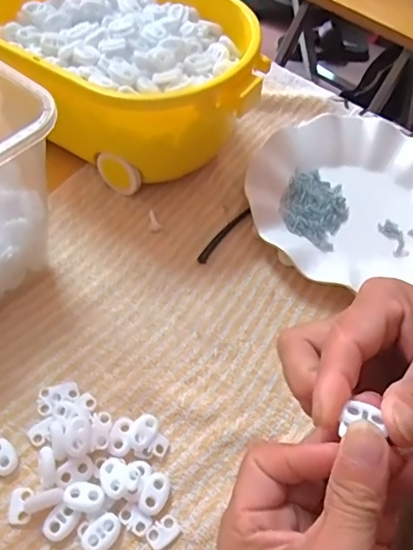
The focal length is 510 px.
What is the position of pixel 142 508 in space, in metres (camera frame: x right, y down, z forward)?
(-0.035, 0.130, 0.287)

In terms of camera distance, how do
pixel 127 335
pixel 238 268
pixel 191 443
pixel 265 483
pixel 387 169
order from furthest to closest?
pixel 387 169 > pixel 238 268 > pixel 127 335 > pixel 191 443 > pixel 265 483

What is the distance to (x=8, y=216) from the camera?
0.32 meters

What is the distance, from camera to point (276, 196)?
417 millimetres

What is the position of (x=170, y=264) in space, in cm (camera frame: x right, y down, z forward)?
(-2.7, -0.8, 38.7)

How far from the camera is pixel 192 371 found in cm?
34.1

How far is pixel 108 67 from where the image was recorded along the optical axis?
14.74 inches

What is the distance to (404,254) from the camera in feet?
1.36

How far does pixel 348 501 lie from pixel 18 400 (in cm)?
20.9

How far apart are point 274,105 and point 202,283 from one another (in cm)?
21.6

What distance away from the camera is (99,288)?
0.37 m

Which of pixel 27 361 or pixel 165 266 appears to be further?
pixel 165 266

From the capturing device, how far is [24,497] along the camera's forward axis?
11.38 inches

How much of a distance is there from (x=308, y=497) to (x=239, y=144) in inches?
12.59

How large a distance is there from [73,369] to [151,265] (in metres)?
0.10

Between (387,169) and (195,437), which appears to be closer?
(195,437)

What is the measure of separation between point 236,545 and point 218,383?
0.12 metres

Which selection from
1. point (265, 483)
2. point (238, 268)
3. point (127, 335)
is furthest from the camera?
point (238, 268)

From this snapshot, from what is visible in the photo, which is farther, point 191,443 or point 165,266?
point 165,266

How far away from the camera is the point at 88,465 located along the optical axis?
0.979ft

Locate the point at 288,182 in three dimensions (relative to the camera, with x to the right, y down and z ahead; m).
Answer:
(0.068, -0.076, 0.424)

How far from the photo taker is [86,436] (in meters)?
0.30

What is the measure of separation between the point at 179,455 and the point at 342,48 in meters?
1.35
